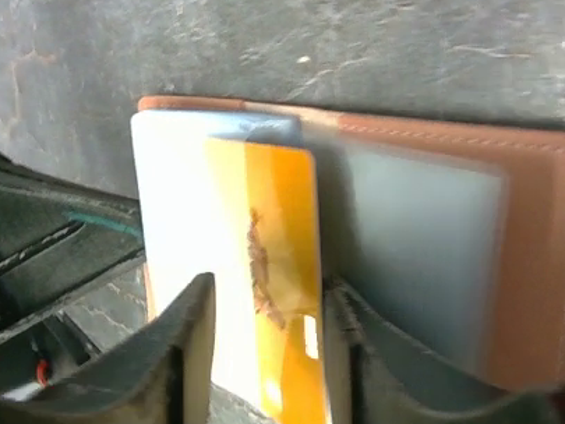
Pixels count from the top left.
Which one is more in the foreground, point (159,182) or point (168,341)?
Point (168,341).
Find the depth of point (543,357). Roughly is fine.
4 in.
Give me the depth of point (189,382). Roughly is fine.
4 in.
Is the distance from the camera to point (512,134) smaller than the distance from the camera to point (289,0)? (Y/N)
Y.
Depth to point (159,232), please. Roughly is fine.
8 in.
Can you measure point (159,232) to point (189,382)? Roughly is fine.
4 in.
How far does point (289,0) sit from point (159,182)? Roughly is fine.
3 in.
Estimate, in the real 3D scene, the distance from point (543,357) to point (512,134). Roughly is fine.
2 in.
